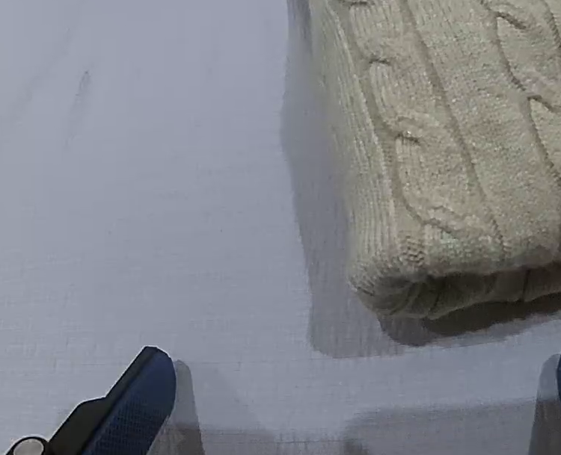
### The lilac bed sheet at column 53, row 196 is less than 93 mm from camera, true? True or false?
False.

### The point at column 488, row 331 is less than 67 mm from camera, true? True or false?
False.

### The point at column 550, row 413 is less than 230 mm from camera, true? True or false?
True.

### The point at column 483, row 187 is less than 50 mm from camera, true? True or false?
False.

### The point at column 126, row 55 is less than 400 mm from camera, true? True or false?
True.

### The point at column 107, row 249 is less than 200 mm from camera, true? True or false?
True.

